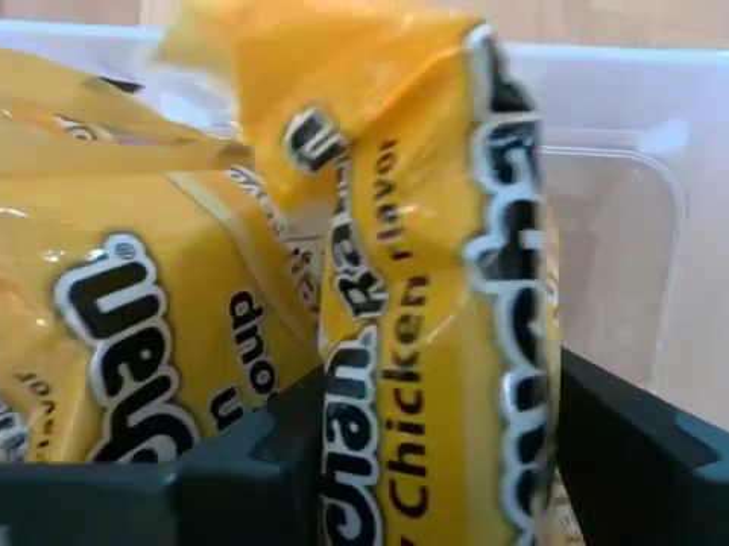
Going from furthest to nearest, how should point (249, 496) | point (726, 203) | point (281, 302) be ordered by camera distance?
point (726, 203), point (281, 302), point (249, 496)

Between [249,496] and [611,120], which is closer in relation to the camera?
[249,496]

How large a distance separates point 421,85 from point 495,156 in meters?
0.014

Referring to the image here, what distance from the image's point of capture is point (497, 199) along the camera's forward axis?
2.47 inches

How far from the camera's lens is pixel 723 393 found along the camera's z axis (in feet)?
0.538

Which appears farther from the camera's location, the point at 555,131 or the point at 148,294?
the point at 555,131

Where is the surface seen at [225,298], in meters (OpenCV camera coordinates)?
(-0.025, 0.005, 0.093)

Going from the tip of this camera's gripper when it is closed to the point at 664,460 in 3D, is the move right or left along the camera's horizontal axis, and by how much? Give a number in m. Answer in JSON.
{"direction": "right", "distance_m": 0.019}

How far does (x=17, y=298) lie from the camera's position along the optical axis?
0.081m

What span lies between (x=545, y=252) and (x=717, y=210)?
128 millimetres

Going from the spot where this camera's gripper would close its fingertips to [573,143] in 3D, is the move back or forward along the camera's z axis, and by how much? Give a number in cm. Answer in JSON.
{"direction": "forward", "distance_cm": 5.0}

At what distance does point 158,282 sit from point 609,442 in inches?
3.01

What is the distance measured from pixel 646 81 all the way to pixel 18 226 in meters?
0.170

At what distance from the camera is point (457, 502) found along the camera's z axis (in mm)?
63

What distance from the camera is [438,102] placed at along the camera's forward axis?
65mm

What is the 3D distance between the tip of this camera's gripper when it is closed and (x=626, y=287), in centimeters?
9.1

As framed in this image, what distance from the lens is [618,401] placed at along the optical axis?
0.073 metres

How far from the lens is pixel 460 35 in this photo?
0.209ft

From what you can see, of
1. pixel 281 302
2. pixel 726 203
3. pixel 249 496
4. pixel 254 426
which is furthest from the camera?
pixel 726 203

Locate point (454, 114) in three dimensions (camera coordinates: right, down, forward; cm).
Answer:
(1.2, -2.1, 6.4)

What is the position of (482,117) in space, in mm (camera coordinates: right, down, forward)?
(16, -20, 64)

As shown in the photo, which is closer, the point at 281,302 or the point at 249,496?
the point at 249,496

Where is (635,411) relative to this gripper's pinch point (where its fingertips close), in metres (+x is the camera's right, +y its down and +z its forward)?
(0.021, 0.000, -0.039)

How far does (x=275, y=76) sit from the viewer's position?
0.265ft

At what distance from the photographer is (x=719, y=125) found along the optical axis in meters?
0.150
